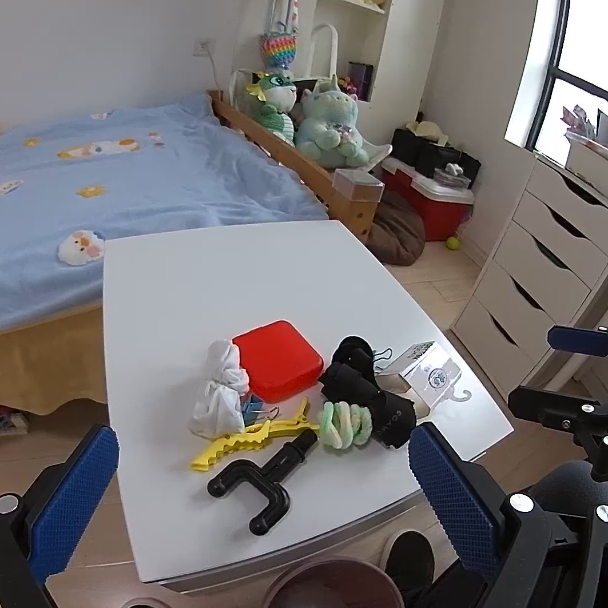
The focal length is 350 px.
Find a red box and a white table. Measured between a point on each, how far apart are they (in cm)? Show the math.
Red box: at (278, 360), depth ≈ 28.2 cm
White table: at (226, 264), depth ≈ 40.0 cm
Offset across the image ≈ 11.5 cm
Depth offset = 40.0 - 28.2 = 11.8 cm
Straight-line distance = sqrt(offset across the image^2 + depth offset^2) = sqrt(11.5^2 + 11.8^2) = 16.5 cm
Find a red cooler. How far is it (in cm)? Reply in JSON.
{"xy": [429, 204], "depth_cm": 138.3}
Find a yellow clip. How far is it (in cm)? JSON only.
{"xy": [254, 441], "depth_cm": 23.8}
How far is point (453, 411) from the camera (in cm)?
28.7
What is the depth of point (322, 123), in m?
1.120
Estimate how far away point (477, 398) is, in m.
0.299
